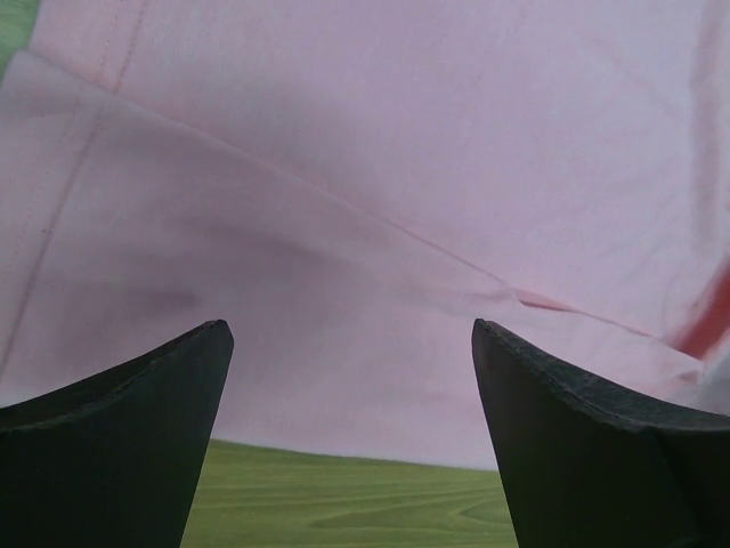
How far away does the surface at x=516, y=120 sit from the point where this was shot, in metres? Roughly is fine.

The camera is 0.19 m from the surface at x=516, y=120.

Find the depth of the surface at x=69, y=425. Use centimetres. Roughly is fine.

Somewhere near 7 cm.

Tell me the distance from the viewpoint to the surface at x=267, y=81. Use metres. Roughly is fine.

Estimated at 0.15 m.

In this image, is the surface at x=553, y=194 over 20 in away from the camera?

No.

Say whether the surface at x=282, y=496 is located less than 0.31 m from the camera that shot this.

Yes.

